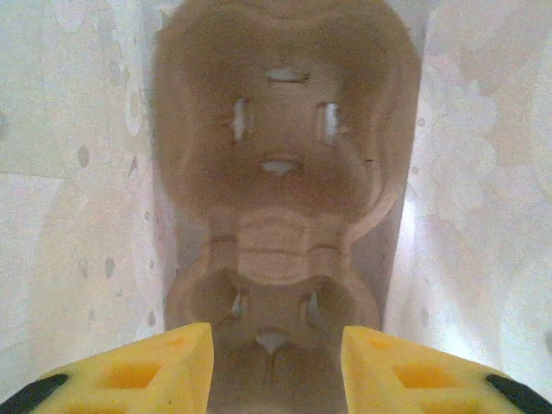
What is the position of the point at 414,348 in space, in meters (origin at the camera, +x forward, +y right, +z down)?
(0.074, 0.030, 0.031)

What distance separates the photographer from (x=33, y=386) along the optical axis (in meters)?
0.060

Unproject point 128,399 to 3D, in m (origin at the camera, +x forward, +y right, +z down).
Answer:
(0.057, -0.025, 0.032)

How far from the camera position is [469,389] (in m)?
0.060

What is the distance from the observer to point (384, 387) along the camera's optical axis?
6.0 cm

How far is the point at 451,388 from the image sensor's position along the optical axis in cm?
6.0

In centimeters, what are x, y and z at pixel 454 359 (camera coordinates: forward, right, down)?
(7.0, 3.7, 3.1)

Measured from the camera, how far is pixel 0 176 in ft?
0.551

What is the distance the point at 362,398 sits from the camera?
0.073 metres

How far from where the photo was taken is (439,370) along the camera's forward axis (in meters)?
0.069

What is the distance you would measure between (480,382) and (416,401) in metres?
0.015

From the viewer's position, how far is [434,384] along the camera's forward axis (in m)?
0.070

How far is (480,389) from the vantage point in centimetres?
5.9
